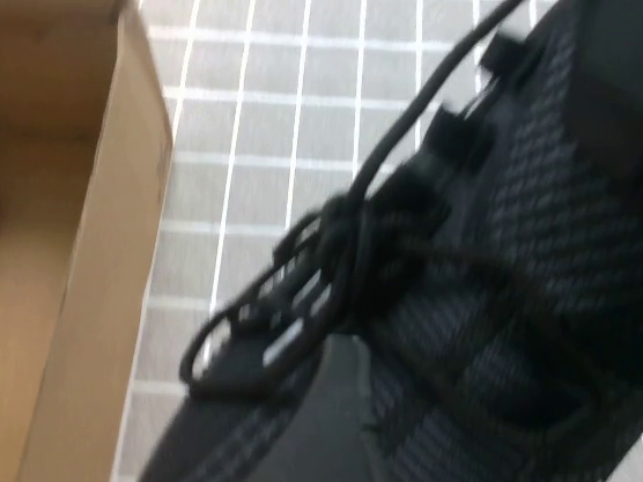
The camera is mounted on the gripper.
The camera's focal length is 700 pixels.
> Looking at this photo, would you say the spot at 452,46 is nearer to the camera than the spot at 159,274?
No.
> At what distance from the camera does the spot at 548,382 appear?
~14.4 cm.
> Range to the spot at 51,125?
~43.4 cm.
> Is it the case that the spot at 470,306 is closer to the camera than the spot at 35,284?
Yes.
> how far is it the spot at 548,382 to the spot at 177,317
~28.6 cm.
> What is the direct line distance between the spot at 35,284 and the spot at 51,125?
~10.2 cm.
> what's the real distance the spot at 159,274 to the spot at 470,306
~29.0 cm.
> Estimate depth: the spot at 177,317.
~39.9 cm.
